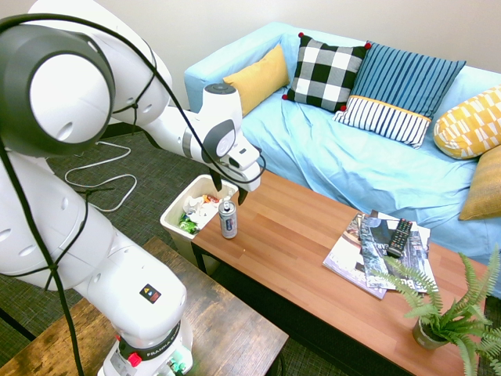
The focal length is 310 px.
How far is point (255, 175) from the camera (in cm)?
76.4
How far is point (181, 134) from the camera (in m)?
0.63
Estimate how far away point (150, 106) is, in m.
0.41
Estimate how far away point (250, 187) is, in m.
0.78
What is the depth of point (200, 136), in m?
0.61
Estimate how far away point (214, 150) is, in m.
0.62
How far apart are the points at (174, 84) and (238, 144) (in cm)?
31.7
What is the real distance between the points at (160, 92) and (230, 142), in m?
0.27
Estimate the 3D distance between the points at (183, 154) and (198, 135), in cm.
6.8
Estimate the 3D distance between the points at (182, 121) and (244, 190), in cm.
28.3
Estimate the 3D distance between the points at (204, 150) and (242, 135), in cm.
15.3
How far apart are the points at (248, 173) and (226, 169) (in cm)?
8.9
